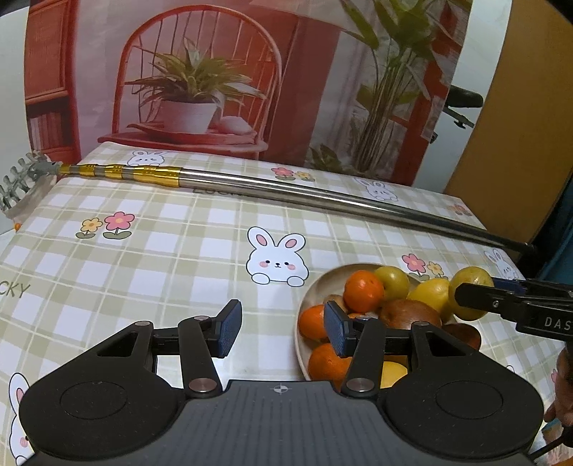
- camera-to-point <96, 70> distance: 44.2 centimeters
- estimated depth of point <490, 306>: 14.8 centimeters
- lens-to-point <275, 217> distance: 37.4 centimeters
